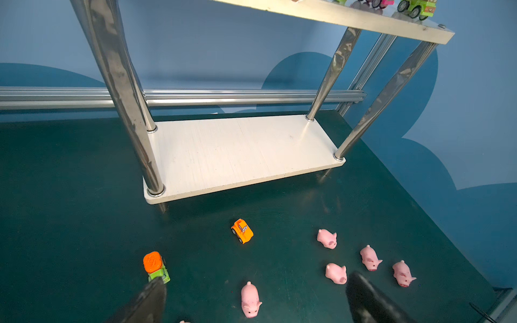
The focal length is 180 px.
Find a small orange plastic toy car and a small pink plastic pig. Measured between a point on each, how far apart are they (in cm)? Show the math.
Small orange plastic toy car: pixel (241, 230), depth ≈ 36.7 cm
Small pink plastic pig: pixel (402, 274), depth ≈ 39.9 cm
Difference across the image ≈ 36.8 cm
Depth difference = 39.9 - 36.7 = 3.2 cm
Distance = √(difference across the image² + depth difference²) = √(36.8² + 3.2²) = 36.9 cm
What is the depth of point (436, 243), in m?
0.506
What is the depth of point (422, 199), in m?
0.596
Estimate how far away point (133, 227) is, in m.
0.344
